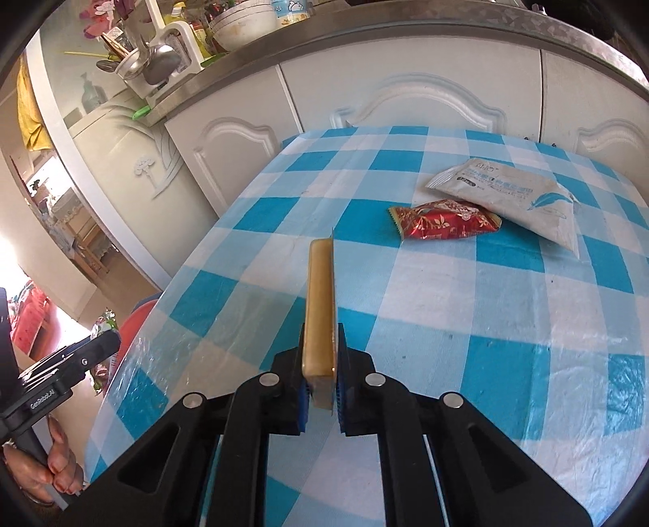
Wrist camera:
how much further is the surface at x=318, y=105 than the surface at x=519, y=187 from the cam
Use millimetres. That's about 195 millimetres.
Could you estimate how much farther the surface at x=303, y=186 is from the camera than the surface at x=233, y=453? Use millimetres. Around 225 millimetres, I think.
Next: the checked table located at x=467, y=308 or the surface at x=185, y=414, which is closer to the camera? That would be the surface at x=185, y=414.
